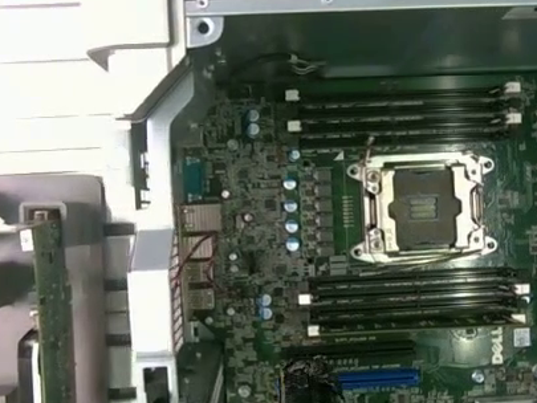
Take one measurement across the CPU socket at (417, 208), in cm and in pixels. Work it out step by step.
Physical size ≈ 8.3 cm
Endpoints: (363, 210), (483, 206)
Apparent size = √((483 - 363)² + (210 - 206)²) = 120 px
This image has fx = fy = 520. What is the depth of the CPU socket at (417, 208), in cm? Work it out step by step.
Distance from the camera = focal length · physical size / apparent size = 520 · 8.3 / 120 = 36.0 cm
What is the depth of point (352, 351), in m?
0.36
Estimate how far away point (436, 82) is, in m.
0.36
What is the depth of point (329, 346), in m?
0.36
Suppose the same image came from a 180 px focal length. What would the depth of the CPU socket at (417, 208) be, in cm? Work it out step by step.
Distance from the camera = focal length · physical size / apparent size = 180 · 8.3 / 120 = 12.5 cm
